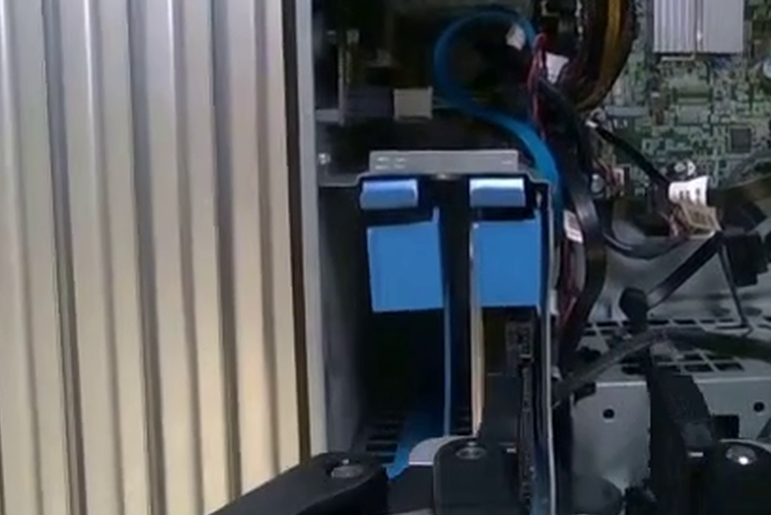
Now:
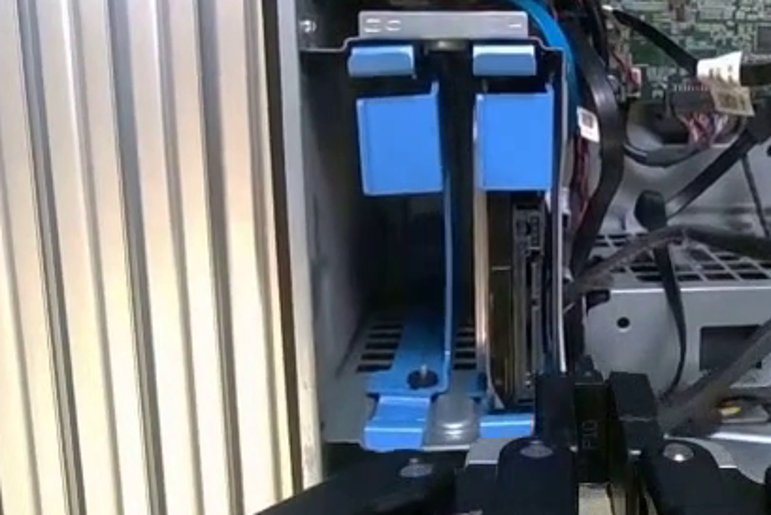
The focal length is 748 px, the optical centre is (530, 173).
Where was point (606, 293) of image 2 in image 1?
[592, 386]
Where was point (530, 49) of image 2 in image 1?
[520, 183]
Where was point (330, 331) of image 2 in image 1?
[339, 428]
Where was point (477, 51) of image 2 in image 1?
[474, 185]
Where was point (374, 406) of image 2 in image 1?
hidden
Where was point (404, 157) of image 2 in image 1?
[408, 278]
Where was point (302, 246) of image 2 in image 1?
[318, 360]
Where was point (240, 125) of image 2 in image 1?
[251, 221]
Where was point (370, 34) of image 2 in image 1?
[379, 171]
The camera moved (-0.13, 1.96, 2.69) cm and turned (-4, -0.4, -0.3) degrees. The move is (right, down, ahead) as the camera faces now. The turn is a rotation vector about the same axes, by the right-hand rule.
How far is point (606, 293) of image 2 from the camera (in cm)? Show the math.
In image 1: (592, 386)
Lens distortion: small
Corrected for the turn = (592, 386) rotated by (4, 0.4, 0.3) degrees = (595, 331)
Parallax in y = 331 - 293 = 38 px
Pixels from centre = 331 - 173 = 158 px
Depth = (focal length · move down - pixels from centre · move ahead) / parallax = (748 · 1.96 - 158 · 2.69) / 38 = (1466.08 - 425.02) / 38 = 1041.06 / 38 = 27.4 cm
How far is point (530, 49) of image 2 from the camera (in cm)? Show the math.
In image 1: (520, 183)
Lens distortion: small
Corrected for the turn = (520, 183) rotated by (4, 0.4, 0.3) degrees = (525, 131)
Parallax in y = 131 - 49 = 82 px
Pixels from centre = 131 - 173 = -42 px
Depth = (focal length · move down - pixels from centre · move ahead) / parallax = (748 · 1.96 - (-42) · 2.69) / 82 = (1466.08 - (-112.98)) / 82 = 1579.06 / 82 = 19.3 cm
